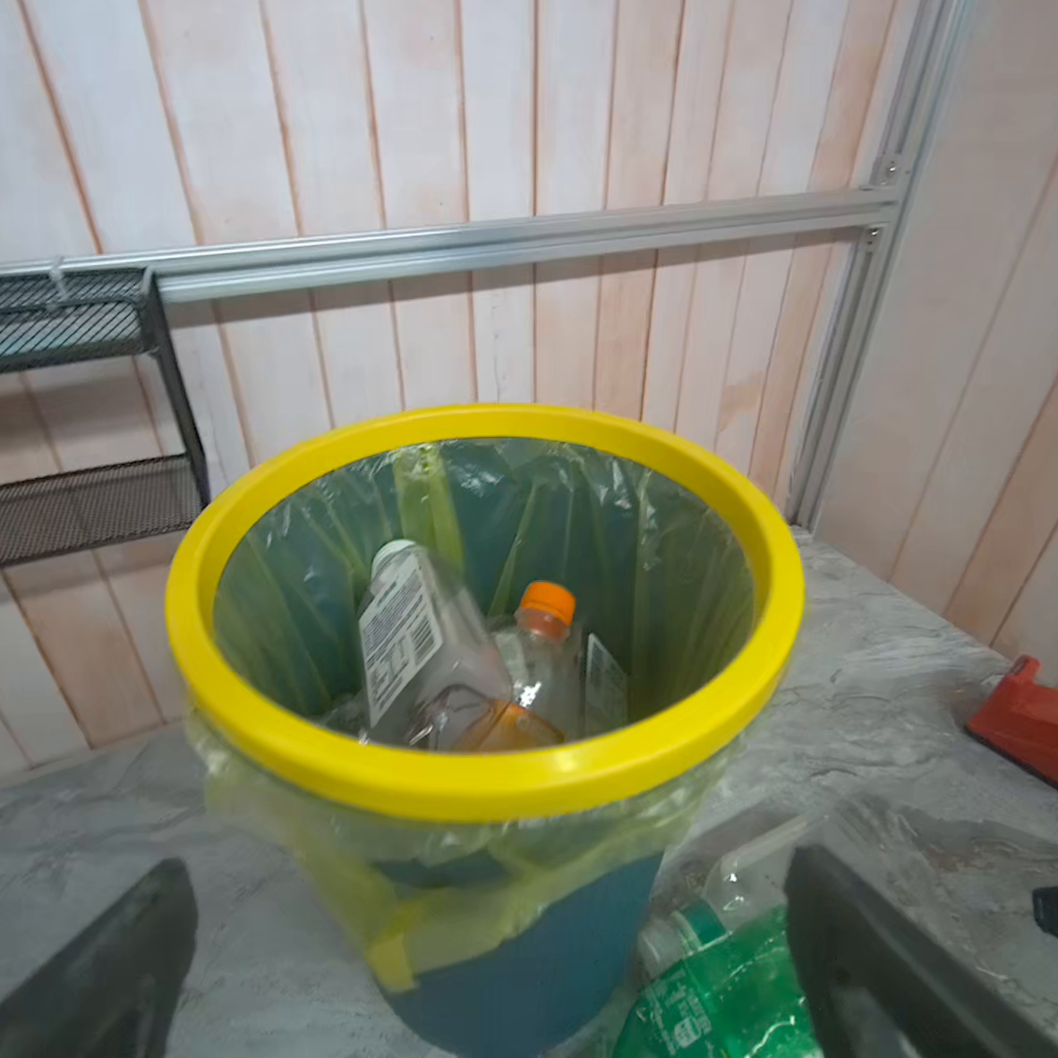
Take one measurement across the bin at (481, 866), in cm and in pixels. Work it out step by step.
True size ~ 22.7 cm
Edge pixels: (181, 544), (694, 812)
Apparent size = sqrt((694 - 181)**2 + (812 - 544)**2) = 579 px
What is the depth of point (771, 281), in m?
0.677
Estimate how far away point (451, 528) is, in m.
0.403
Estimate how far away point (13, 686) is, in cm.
52.8
